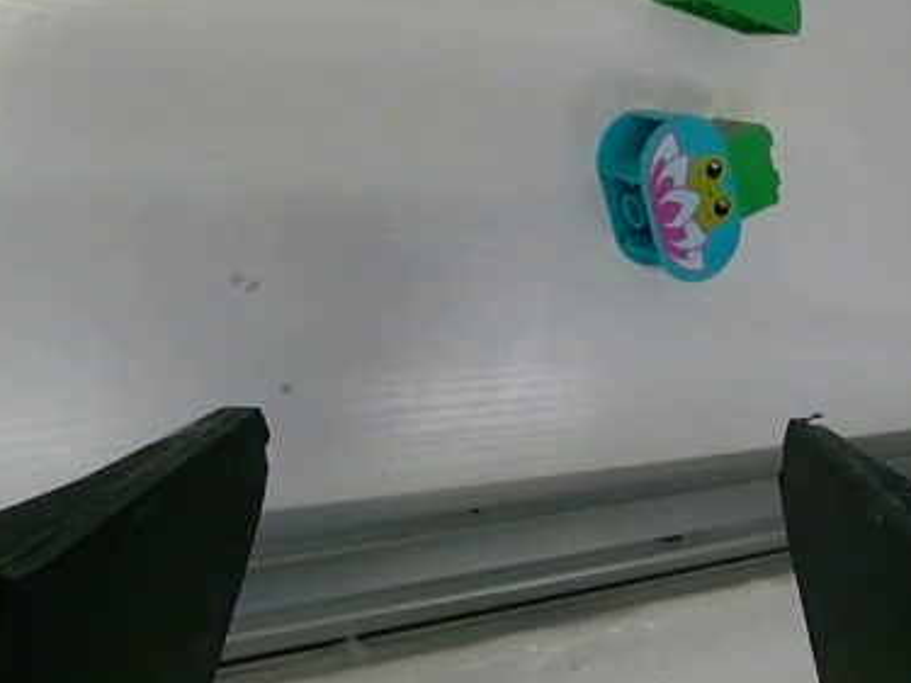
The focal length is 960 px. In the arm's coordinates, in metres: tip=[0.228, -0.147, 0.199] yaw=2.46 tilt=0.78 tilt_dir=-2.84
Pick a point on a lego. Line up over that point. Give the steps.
Lego: at (683, 176)
Where the gripper would land: (258, 247)
Offset right in the picture ≈ 0.145 m
Offset up in the picture ≈ 0.020 m
Picture right, in the arm's axes = (cos(yaw), sin(yaw)) = (cos(2.46), sin(2.46)) = (-0.777, 0.630)
Picture up, in the arm's axes = (-sin(yaw), cos(yaw)) = (-0.630, -0.777)
Move = offset right · picture right + offset up · picture up = 0.145 · (-0.777, 0.630) + 0.020 · (-0.630, -0.777) = (-0.125, 0.076) m
Target = tip + move = (0.228, -0.147) + (-0.125, 0.076) = (0.103, -0.071) m
Distance to move = √((-0.125)² + 0.076²) = 0.146 m
Lined up before moving (within 0.02 m)? 0.146 ≥ 0.02, so no
